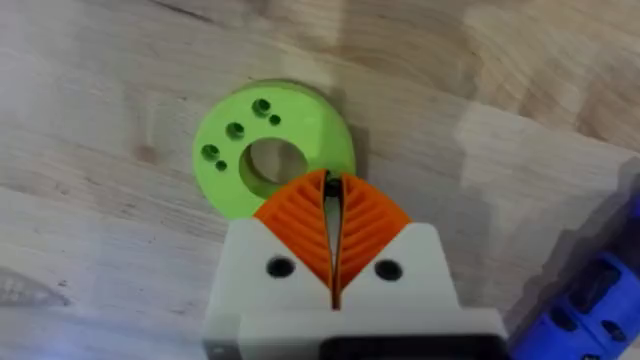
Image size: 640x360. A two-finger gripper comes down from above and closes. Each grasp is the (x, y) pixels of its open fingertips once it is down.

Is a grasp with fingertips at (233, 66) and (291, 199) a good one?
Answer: Yes

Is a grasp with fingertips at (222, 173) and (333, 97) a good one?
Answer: No

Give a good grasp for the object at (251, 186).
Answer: [[222, 72], [273, 150]]

